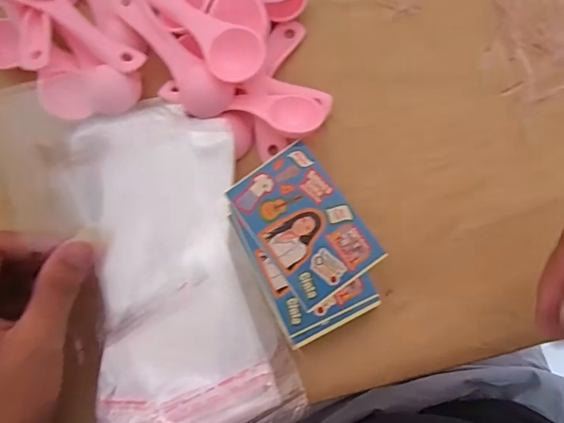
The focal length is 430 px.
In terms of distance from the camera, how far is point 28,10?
296 mm

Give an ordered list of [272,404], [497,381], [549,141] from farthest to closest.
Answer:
1. [497,381]
2. [549,141]
3. [272,404]

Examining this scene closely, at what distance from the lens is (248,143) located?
0.970 ft

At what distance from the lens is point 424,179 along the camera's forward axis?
0.289 m

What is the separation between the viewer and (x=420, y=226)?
0.286 meters

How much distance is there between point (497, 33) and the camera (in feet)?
0.954

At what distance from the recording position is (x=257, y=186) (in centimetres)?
27.3

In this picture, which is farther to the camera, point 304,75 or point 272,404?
point 304,75

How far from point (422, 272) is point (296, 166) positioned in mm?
107

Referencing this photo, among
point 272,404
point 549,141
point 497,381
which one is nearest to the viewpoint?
point 272,404

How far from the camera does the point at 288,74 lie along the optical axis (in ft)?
0.987

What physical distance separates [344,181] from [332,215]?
0.133ft

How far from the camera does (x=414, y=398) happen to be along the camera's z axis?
0.401 meters

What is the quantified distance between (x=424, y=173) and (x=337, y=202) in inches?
2.72

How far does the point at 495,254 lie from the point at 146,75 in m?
0.261

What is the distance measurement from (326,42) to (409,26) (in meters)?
0.059

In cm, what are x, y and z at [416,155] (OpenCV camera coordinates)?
(9.2, -3.8, 29.1)

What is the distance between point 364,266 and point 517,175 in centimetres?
12.0

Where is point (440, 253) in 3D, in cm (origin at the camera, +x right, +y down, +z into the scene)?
(10.5, 2.8, 27.9)

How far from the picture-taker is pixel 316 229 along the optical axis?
0.868ft

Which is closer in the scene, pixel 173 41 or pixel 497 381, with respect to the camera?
pixel 173 41

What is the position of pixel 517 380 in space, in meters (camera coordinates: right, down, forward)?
(0.237, 0.170, 0.416)

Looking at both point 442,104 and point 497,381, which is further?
point 497,381
